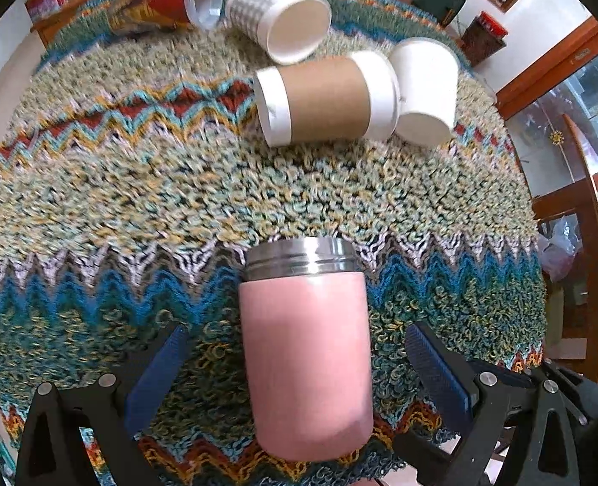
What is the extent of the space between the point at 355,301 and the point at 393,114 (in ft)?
0.40

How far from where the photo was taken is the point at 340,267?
11.3 centimetres

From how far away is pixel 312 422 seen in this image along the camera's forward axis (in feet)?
0.30

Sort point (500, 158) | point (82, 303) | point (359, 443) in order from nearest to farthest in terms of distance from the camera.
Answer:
point (359, 443), point (82, 303), point (500, 158)

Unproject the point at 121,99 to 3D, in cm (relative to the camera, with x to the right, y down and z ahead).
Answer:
(-15.1, -12.5, 16.0)

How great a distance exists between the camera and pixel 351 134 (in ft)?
0.54

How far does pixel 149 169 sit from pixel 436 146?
23.6cm

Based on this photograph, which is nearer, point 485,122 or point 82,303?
point 82,303

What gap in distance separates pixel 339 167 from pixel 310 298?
0.12m

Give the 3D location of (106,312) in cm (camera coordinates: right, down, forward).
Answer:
(-12.8, 4.5, 13.4)

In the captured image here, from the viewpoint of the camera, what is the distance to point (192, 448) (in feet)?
0.42

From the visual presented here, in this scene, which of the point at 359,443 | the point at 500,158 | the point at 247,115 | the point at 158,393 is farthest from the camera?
the point at 500,158

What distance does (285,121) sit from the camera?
0.14m

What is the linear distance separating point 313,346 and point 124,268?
0.13 meters

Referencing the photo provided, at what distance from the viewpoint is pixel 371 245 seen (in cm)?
18.5

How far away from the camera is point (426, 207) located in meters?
0.20

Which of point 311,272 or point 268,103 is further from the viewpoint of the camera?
point 268,103

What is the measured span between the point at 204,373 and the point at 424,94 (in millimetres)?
258

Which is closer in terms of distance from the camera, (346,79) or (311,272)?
(311,272)

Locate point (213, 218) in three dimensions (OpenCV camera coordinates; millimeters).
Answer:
(-55, -16, 162)

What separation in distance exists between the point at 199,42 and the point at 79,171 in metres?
0.17

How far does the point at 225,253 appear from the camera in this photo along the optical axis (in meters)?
0.16

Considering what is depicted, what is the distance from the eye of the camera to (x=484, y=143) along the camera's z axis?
0.25 m
